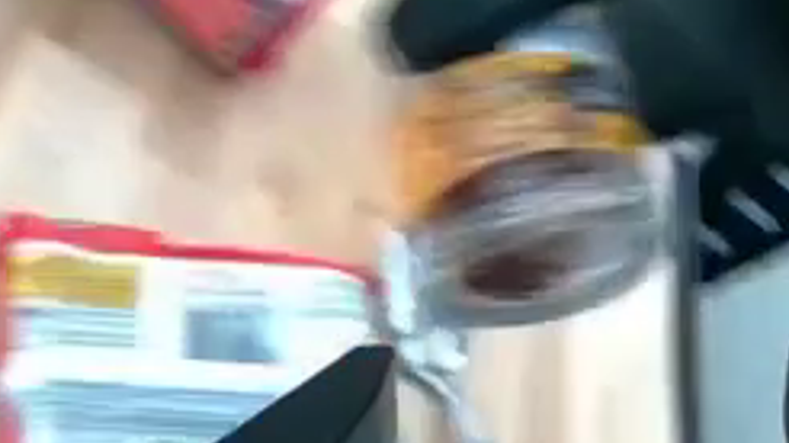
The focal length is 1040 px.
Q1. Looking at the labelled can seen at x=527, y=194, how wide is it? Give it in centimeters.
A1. 3.8 cm

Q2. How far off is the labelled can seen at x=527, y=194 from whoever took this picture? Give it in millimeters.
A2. 148 mm

